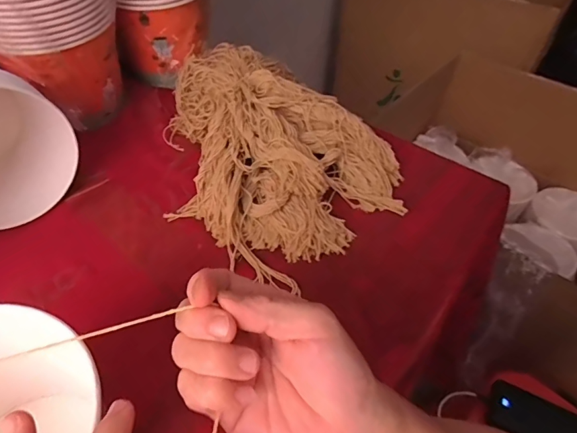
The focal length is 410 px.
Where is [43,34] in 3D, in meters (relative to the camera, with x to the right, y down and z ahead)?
(-0.283, -0.209, 0.458)

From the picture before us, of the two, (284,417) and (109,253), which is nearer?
(284,417)

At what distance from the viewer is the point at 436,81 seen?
131.1 cm

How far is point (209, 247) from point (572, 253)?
827 mm

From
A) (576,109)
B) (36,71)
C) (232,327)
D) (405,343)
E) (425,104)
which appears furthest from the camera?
(425,104)

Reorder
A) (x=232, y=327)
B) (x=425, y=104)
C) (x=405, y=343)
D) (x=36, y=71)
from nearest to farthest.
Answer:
1. (x=232, y=327)
2. (x=405, y=343)
3. (x=36, y=71)
4. (x=425, y=104)

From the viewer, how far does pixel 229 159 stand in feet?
1.599

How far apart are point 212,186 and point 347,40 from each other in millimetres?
1375

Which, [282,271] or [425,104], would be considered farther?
[425,104]

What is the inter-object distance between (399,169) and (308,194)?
136 mm

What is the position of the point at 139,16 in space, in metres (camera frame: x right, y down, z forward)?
(-0.211, -0.284, 0.573)

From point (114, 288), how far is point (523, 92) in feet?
3.379

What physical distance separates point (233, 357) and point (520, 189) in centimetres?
111.8

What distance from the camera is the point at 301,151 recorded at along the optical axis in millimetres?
501

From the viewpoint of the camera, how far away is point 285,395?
0.730 ft

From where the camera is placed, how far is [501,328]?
67.9 centimetres

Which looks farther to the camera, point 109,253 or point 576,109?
point 576,109

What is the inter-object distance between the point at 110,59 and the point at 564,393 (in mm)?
883

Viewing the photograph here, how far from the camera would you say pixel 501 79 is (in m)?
1.047

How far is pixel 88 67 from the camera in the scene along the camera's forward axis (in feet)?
1.764

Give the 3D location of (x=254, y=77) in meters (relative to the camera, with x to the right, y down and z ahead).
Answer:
(-0.046, -0.184, 0.549)

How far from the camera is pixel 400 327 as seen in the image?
1.359 feet

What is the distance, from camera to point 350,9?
5.072 feet
